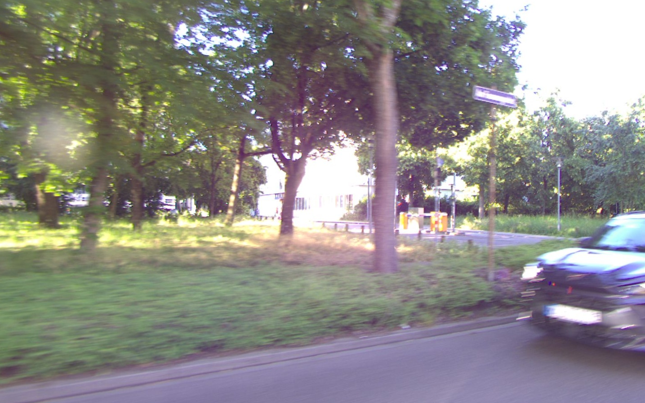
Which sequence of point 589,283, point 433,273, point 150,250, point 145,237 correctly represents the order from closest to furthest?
point 589,283 → point 433,273 → point 150,250 → point 145,237

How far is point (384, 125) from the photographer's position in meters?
6.89

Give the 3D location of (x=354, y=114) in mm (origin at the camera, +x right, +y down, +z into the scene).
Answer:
(1169, -3045, 16056)

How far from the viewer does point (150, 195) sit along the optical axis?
132ft

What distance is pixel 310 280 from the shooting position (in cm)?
622

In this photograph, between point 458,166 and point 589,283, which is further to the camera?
point 458,166

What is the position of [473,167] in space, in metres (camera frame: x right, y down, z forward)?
(11.10, -2.43, 31.96)

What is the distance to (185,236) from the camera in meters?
14.9

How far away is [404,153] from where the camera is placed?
35.1 meters

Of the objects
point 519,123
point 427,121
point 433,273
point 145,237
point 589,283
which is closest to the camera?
point 589,283

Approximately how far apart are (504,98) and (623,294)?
358cm

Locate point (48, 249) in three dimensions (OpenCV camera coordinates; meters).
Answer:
(-7.02, 1.20, 11.88)

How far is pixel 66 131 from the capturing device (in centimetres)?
1534

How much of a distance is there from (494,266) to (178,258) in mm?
7020

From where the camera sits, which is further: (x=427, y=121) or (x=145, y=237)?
(x=427, y=121)

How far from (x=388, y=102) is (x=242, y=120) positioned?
11.4 ft

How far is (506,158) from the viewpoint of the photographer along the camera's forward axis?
31.8 m

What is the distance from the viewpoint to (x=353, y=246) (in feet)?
43.0

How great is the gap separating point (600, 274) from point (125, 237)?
1319 centimetres

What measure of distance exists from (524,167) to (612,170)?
30.5 feet

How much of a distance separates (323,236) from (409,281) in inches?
300

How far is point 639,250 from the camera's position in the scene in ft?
15.8

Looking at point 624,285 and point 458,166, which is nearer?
point 624,285
